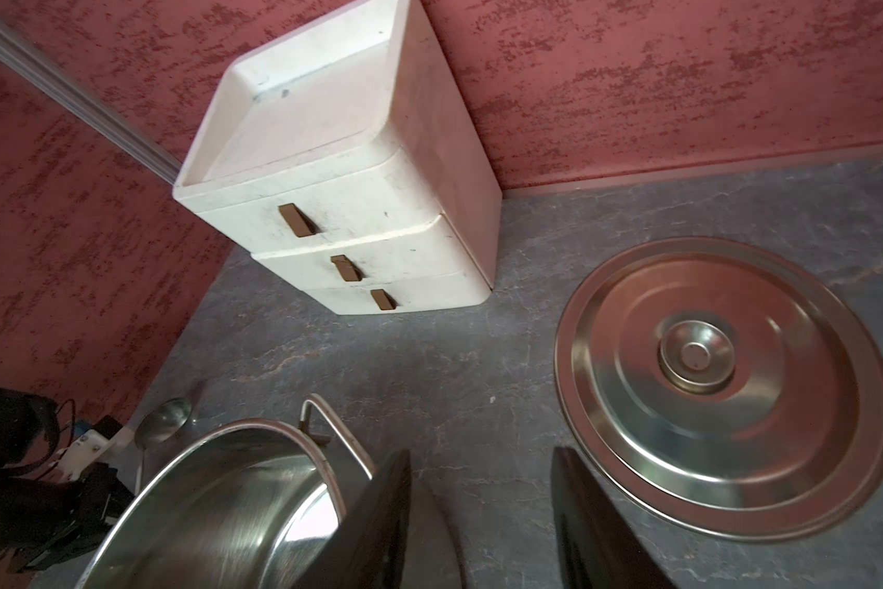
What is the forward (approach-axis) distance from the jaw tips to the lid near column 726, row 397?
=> 6.4 inches
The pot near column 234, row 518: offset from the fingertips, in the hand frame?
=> 9.7 inches to the left, 11.1 inches down, 5.8 inches forward
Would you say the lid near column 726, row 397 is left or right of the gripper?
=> Right
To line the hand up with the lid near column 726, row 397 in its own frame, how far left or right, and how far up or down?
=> 8.4 inches to the right, 5.4 inches down
